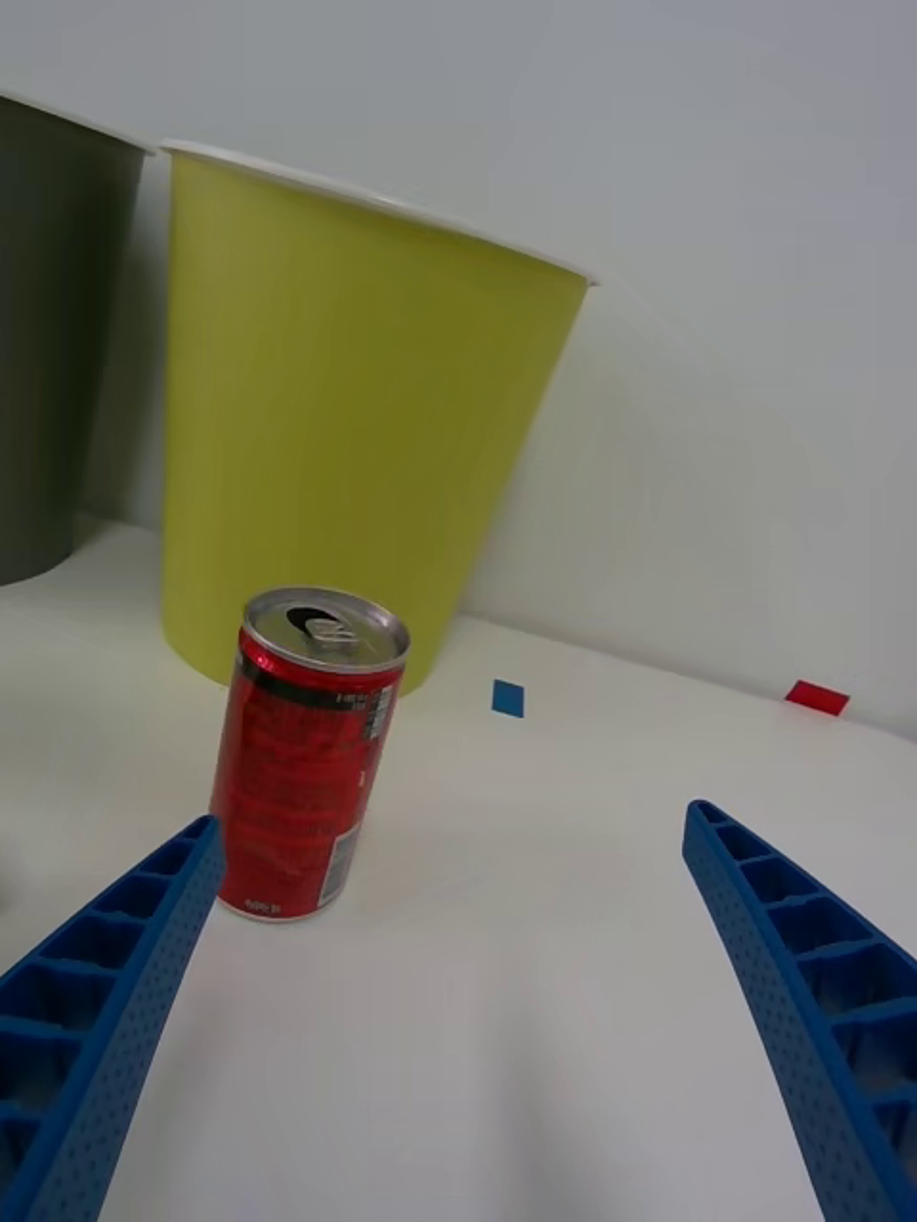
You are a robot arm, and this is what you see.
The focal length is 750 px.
Not the length, the width: how wide is the red can at x=302, y=755? Report lengths in inches. Return JSON.

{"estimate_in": 2.0}

How far is the red can at x=302, y=755 from where the picture was taken? Report lengths in inches. Return JSON.

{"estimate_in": 8.8}

How long would the red can at x=302, y=755 be if I held it up to a ruler? Report lengths in inches. Return JSON.

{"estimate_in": 4.4}

